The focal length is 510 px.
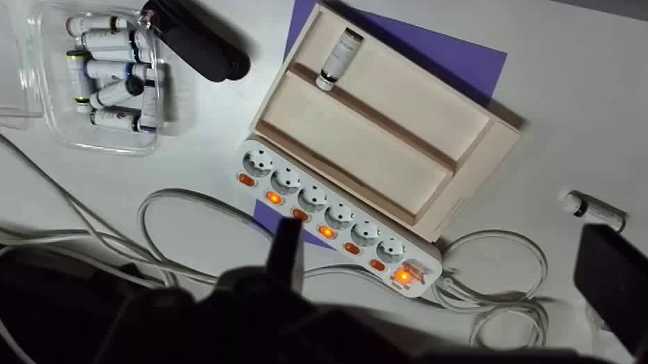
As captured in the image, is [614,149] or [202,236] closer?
[614,149]

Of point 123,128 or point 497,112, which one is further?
point 123,128

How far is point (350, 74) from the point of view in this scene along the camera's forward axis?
62.7cm

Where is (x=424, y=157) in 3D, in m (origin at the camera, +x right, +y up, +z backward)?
(0.129, 0.031, -0.649)

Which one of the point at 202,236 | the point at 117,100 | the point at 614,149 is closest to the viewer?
the point at 614,149

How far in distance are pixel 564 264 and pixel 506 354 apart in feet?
2.22

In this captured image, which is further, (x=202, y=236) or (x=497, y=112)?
(x=202, y=236)

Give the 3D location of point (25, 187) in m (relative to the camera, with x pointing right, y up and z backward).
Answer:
(-0.440, -0.008, -0.776)

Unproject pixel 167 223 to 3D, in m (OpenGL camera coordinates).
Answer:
(-0.230, -0.062, -0.766)

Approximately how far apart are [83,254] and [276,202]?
34.6 centimetres

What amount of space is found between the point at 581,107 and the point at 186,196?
0.54 meters

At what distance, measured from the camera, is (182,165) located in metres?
0.72

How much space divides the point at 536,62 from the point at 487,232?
235mm

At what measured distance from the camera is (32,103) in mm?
714

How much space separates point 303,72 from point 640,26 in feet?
1.28

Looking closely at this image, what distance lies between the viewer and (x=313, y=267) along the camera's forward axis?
758mm

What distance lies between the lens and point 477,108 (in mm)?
611

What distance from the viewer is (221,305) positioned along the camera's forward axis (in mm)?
115

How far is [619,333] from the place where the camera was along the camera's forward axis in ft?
0.43

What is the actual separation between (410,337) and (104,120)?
1.790 feet

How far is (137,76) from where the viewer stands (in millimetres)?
657

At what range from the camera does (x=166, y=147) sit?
28.13 inches

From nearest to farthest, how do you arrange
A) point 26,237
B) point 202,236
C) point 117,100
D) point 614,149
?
point 614,149 < point 117,100 < point 202,236 < point 26,237
